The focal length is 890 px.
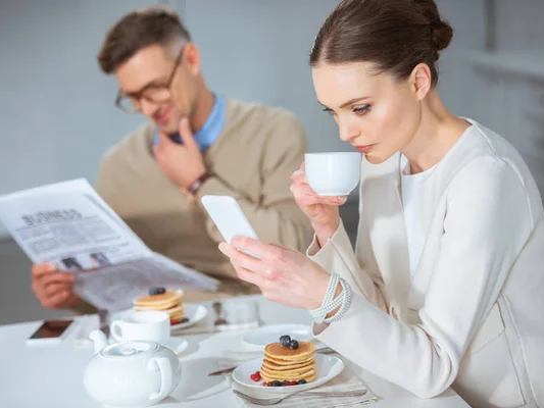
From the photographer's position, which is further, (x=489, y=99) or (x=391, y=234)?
(x=489, y=99)

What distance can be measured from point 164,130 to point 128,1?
0.47 metres

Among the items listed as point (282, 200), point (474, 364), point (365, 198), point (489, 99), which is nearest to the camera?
point (474, 364)

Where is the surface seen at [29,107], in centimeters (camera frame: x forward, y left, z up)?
(308, 84, 33)

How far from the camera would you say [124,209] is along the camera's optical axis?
2946mm

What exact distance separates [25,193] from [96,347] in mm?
699

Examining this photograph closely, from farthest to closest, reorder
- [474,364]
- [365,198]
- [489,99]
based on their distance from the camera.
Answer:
[489,99]
[365,198]
[474,364]

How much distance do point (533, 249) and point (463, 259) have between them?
16 centimetres

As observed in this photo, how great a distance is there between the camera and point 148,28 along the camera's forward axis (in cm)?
291

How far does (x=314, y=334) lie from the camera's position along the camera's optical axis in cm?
140

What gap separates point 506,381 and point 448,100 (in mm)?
2109

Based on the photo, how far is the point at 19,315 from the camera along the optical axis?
10.5ft

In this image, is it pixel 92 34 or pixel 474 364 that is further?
pixel 92 34

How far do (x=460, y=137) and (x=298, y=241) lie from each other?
1.34 metres

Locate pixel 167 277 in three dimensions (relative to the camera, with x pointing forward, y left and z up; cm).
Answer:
(239, 28, -20)

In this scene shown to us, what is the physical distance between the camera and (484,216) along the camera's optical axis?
1375 mm

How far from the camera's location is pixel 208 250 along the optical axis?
9.65 feet

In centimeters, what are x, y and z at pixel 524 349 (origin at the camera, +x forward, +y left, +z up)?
(149, -42, -24)

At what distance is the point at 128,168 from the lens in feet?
9.99

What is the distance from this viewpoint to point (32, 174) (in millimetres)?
3149

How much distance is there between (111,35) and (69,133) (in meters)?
0.37

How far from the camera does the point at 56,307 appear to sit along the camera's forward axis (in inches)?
104

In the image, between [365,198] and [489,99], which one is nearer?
[365,198]
